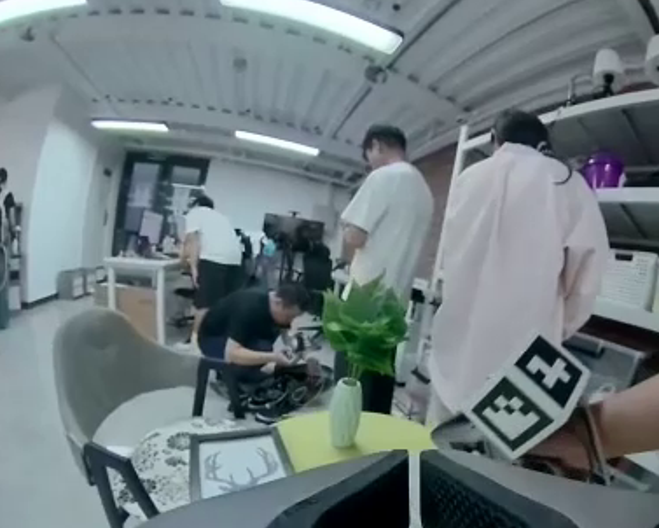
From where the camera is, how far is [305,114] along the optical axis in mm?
3740

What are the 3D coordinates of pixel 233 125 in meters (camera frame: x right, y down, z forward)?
(-1.493, -2.080, 3.996)

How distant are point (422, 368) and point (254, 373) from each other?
3.827 ft

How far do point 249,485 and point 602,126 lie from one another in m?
1.704

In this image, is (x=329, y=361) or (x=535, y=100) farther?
(x=329, y=361)

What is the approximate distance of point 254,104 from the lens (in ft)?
11.898

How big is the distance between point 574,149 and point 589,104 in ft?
1.291

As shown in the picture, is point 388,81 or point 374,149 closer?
point 374,149

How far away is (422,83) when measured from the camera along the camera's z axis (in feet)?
7.989

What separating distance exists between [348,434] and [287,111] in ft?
13.625

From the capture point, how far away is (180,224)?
360.6cm

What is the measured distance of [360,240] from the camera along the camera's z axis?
3.649 ft

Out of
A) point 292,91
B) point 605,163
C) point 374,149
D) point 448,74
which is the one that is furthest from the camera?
point 292,91

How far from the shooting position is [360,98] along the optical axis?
3041mm

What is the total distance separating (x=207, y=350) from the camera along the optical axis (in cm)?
161.3

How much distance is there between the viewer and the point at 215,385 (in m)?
1.781

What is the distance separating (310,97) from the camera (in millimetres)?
3248

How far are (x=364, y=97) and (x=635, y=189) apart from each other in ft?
9.974

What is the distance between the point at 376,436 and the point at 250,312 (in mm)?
1295

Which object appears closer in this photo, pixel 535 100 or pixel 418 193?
pixel 418 193

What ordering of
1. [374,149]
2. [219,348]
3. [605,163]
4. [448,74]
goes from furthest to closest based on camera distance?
[448,74] → [219,348] → [374,149] → [605,163]

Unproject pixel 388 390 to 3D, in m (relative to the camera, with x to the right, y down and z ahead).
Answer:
(0.297, 0.680, 1.292)

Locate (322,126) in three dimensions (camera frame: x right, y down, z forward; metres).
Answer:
(-0.175, -2.060, 3.998)
